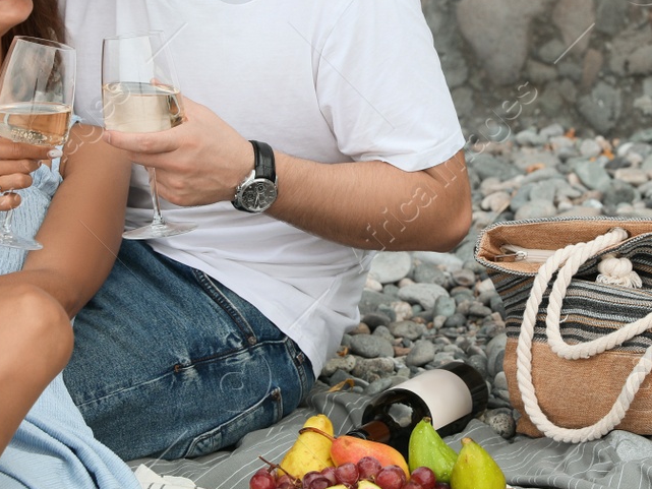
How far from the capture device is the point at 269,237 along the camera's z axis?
3.54m

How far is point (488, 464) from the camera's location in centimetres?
309

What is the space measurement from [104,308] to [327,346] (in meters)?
0.58

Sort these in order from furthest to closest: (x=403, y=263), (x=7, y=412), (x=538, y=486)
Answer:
(x=403, y=263)
(x=538, y=486)
(x=7, y=412)

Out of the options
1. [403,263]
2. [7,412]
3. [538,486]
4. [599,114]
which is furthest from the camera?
[599,114]

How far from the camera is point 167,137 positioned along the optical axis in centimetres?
279

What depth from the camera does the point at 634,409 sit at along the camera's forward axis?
135 inches

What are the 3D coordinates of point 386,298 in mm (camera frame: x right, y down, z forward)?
(199, 176, 4650)

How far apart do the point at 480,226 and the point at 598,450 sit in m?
1.97

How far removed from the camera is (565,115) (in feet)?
21.1

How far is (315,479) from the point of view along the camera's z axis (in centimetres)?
307

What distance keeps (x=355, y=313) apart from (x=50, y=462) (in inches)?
42.7

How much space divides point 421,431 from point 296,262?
0.59 m

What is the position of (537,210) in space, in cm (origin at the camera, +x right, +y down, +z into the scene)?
(81, -13, 533)

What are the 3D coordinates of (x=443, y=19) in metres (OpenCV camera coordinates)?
(0.58, -1.10, 6.84)

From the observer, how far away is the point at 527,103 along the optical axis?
21.3ft

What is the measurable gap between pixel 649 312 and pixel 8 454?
148 centimetres

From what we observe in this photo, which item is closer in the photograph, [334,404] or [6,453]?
[6,453]

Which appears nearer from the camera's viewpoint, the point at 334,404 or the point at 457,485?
the point at 457,485

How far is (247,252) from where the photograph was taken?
140 inches

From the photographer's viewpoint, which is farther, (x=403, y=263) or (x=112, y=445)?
(x=403, y=263)

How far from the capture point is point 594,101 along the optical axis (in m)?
6.37

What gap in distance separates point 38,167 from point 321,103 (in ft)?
2.19
